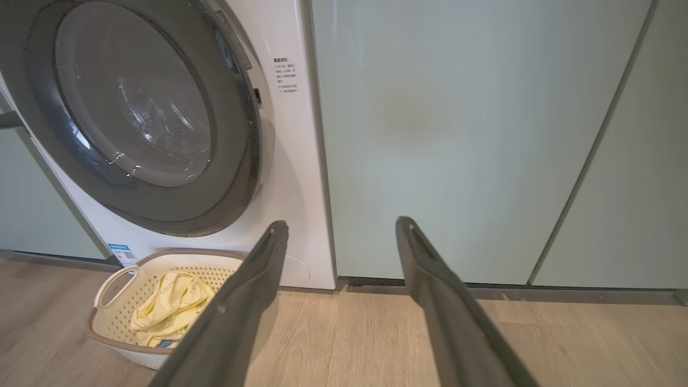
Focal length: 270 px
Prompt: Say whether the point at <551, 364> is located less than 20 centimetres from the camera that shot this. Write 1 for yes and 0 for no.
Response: 0

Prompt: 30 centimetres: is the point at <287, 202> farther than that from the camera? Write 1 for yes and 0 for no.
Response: 1

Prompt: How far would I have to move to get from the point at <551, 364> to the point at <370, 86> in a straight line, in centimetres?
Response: 63.8

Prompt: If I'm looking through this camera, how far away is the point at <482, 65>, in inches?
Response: 13.9

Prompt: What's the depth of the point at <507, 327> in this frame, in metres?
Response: 0.582

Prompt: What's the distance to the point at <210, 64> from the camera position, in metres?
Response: 0.357

